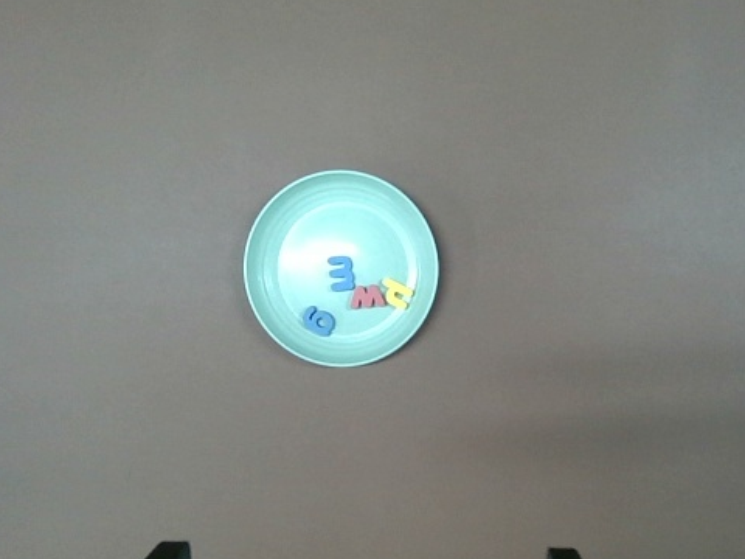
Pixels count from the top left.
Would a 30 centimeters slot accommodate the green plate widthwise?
yes
